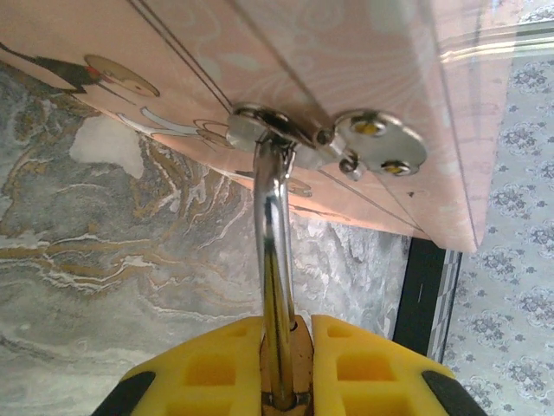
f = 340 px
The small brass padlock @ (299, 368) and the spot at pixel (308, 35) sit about 6 cm from each other.
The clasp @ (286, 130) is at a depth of 6 cm.
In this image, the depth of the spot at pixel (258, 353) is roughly 7 cm.
